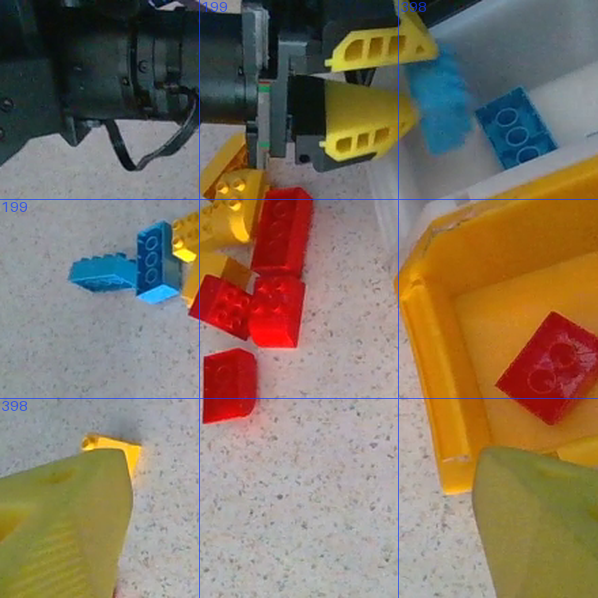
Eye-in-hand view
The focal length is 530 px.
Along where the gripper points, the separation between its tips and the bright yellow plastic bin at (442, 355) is 15.7 centimeters.
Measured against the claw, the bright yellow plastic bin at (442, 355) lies right.
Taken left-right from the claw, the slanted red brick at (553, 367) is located 12.6 centimeters right.
